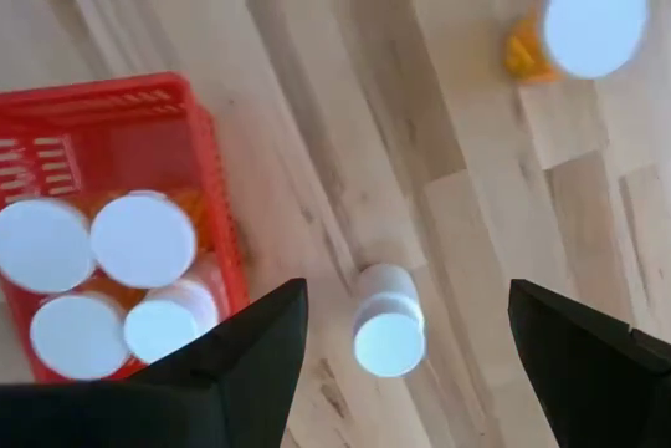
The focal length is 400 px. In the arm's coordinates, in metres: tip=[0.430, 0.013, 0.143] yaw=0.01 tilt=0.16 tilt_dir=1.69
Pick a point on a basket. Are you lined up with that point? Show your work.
Basket: at (91, 138)
Spot straight below the gripper: (396, 208)
Offset right in the image ≈ -0.182 m
Offset up in the image ≈ 0.043 m
Image right, in the arm's axes = (cos(yaw), sin(yaw)) = (cos(0.01), sin(0.01)) = (1.000, 0.010)
Image up, in the arm's axes = (-sin(yaw), cos(yaw)) = (-0.010, 1.000)
Move = offset right × image right + offset up × image up = -0.182 × (1.000, 0.010) + 0.043 × (-0.010, 1.000) = (-0.182, 0.041) m
New position = tip + move = (0.430, 0.013) + (-0.182, 0.041) = (0.248, 0.054) m
Distance to move = √((-0.182)² + 0.041²) = 0.187 m
Lined up (within 0.02 m)? 0.187 ≥ 0.02, so no
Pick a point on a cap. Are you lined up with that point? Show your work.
Cap: at (39, 237)
Spot straight below the gripper: (396, 208)
Offset right in the image ≈ -0.165 m
Offset up in the image ≈ -0.002 m
Image right, in the arm's axes = (cos(yaw), sin(yaw)) = (cos(0.01), sin(0.01)) = (1.000, 0.010)
Image up, in the arm's axes = (-sin(yaw), cos(yaw)) = (-0.010, 1.000)
Move = offset right × image right + offset up × image up = -0.165 × (1.000, 0.010) + (-0.002) × (-0.010, 1.000) = (-0.165, -0.004) m
New position = tip + move = (0.430, 0.013) + (-0.165, -0.004) = (0.265, 0.009) m
Distance to move = √((-0.165)² + (-0.004)²) = 0.165 m
Lined up (within 0.02 m)? 0.165 ≥ 0.02, so no
